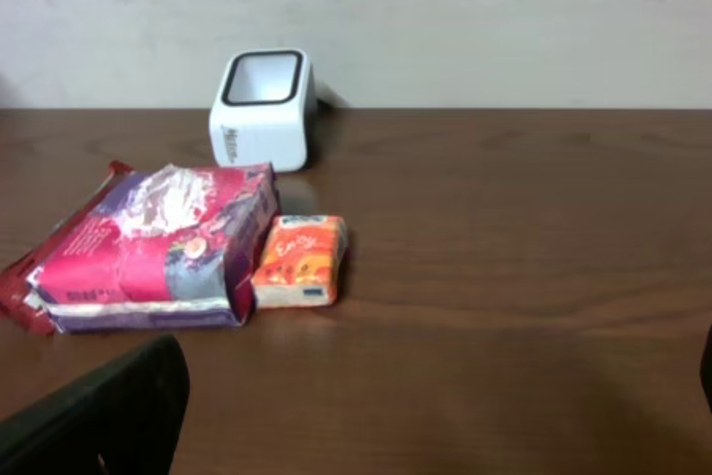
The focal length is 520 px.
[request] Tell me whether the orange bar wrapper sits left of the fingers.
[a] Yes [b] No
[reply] a
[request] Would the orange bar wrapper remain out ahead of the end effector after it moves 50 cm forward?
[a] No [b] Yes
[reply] a
